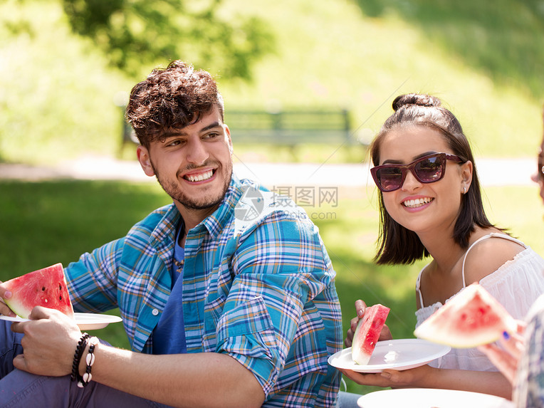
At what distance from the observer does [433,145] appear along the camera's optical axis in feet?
10.0

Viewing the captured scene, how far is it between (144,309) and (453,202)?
1573mm

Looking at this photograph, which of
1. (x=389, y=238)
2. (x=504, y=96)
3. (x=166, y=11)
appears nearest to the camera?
(x=389, y=238)

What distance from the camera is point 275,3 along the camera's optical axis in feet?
70.4

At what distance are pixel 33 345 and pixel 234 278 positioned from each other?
2.79 ft

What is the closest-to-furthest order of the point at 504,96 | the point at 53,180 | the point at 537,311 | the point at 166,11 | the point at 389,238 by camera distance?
the point at 537,311, the point at 389,238, the point at 166,11, the point at 53,180, the point at 504,96

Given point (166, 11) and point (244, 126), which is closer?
point (166, 11)

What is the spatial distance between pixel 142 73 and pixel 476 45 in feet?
44.9

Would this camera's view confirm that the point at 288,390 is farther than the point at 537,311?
Yes

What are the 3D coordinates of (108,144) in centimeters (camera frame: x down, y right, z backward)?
(-140, -387, -1546)

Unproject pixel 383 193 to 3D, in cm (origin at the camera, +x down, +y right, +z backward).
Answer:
(-5, 54, -315)

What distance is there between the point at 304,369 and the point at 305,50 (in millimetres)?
17267

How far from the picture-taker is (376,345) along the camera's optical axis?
287 centimetres

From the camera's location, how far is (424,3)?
2291cm

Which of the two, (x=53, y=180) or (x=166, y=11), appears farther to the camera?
(x=53, y=180)

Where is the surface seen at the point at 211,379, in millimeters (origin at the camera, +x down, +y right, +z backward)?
(674, -233, -2495)

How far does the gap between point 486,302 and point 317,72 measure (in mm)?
16960

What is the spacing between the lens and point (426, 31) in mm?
20511

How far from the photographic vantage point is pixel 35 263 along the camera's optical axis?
24.5 feet

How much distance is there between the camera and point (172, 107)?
3056mm

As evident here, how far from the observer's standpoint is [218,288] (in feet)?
9.47

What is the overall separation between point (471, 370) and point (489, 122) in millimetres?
13769

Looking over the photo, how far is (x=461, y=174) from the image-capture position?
123 inches
